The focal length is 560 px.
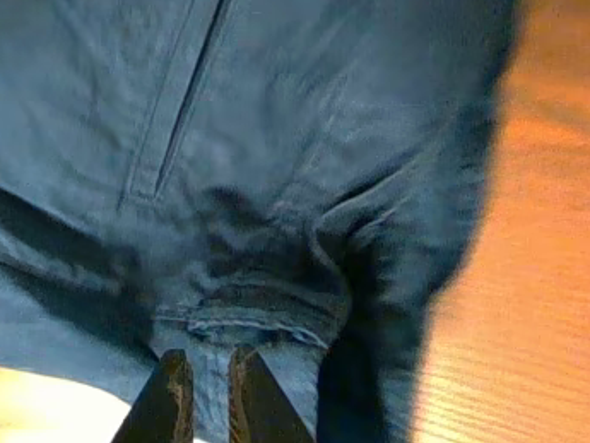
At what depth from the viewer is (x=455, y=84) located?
0.801 feet

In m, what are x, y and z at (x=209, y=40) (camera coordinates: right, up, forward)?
(-0.041, 0.085, 0.254)

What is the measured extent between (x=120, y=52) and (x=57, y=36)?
0.037m

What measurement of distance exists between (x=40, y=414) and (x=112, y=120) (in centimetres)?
16.4

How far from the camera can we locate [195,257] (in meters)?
0.266

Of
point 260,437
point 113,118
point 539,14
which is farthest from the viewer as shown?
point 113,118

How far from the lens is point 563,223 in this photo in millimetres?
247

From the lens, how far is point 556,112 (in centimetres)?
24.3

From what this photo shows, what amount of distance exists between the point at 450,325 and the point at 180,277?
12.4cm

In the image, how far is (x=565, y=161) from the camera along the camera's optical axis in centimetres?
24.5

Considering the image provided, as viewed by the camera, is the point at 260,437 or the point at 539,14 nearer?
the point at 260,437

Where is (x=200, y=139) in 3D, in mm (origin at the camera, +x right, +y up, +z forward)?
(-45, 39, 260)

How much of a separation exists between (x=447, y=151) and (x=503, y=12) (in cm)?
6.2

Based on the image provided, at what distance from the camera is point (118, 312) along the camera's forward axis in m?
0.271

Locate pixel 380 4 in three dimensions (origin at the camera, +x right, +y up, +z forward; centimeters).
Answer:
(3.6, 9.5, 24.5)

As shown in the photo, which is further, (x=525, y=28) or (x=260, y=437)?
(x=525, y=28)

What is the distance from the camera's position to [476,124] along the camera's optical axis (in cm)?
24.6

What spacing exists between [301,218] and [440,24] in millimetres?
102

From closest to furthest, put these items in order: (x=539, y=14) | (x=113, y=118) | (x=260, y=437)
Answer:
1. (x=260, y=437)
2. (x=539, y=14)
3. (x=113, y=118)

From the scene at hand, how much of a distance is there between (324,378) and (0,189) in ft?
0.624

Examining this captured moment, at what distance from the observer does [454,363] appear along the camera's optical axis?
0.257 m

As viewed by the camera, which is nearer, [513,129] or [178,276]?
[513,129]

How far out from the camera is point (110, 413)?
0.928ft
